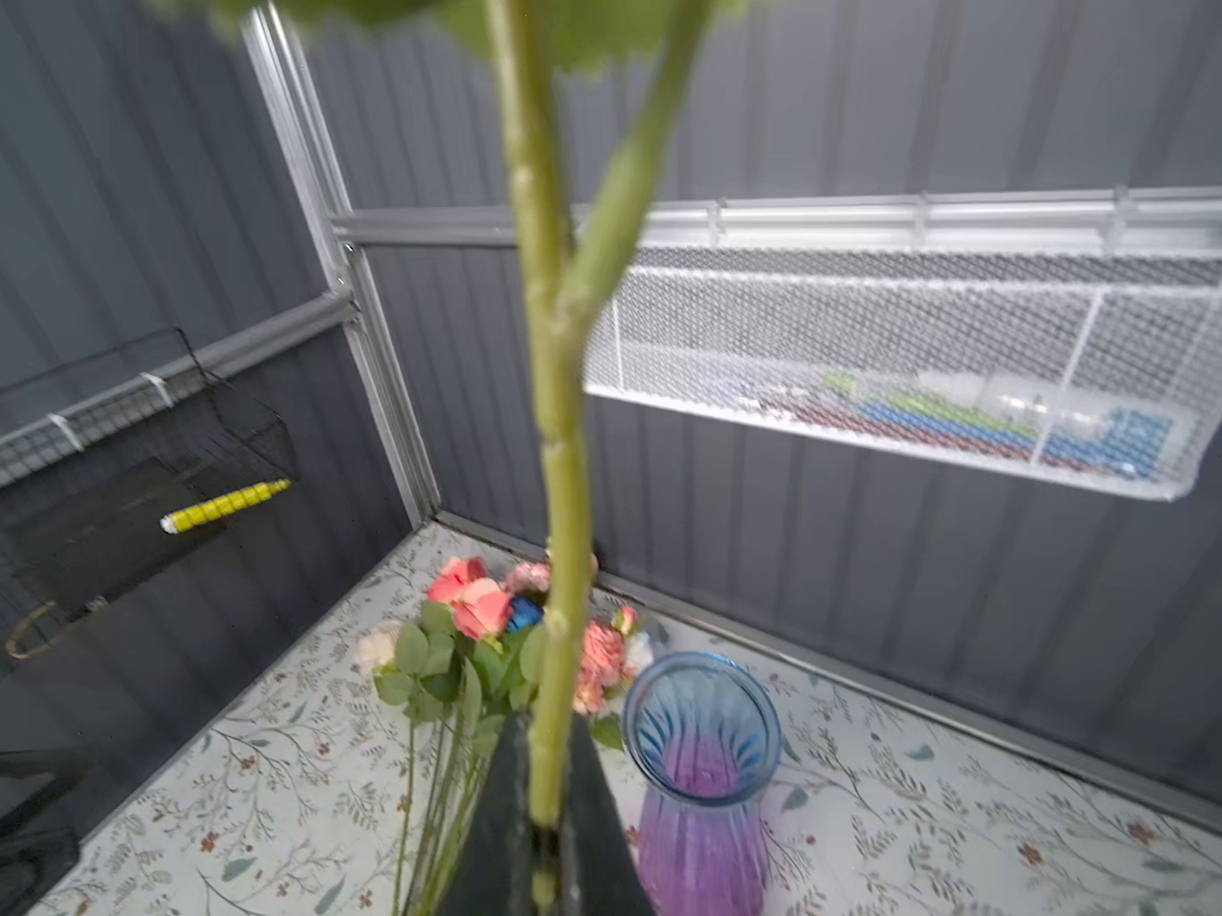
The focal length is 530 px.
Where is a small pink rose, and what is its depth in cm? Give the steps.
Pixel: (484, 605)
Edges: (462, 632), (502, 589)
Size in the image = sqrt((502 - 462)**2 + (632 - 589)**2) = 59 px
True size ~ 6.3 cm
Depth = focal length * true size / size in the image = 530 * 6.3 / 59 = 56.6 cm
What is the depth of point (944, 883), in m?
0.436
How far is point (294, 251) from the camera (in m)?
0.704
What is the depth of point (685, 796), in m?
0.318
